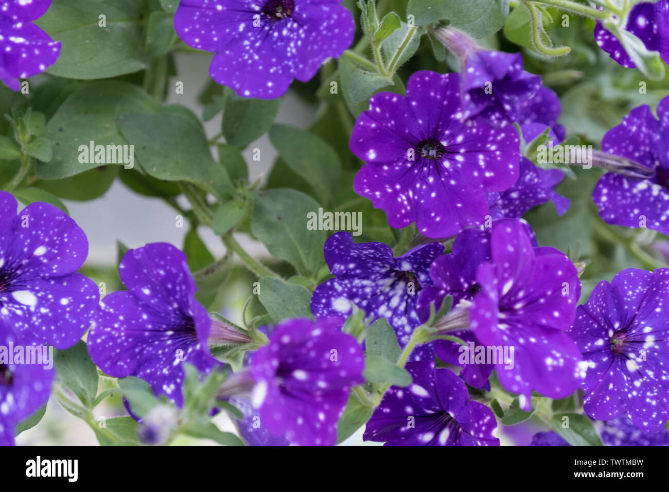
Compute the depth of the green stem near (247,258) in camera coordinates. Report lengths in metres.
0.369 m

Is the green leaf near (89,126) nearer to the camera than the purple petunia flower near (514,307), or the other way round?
The purple petunia flower

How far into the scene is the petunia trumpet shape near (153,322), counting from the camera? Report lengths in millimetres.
313 mm

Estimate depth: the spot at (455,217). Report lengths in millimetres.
314 mm

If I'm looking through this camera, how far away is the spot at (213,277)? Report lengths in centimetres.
38.6 cm

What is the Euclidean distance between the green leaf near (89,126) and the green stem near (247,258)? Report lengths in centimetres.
8.1 cm

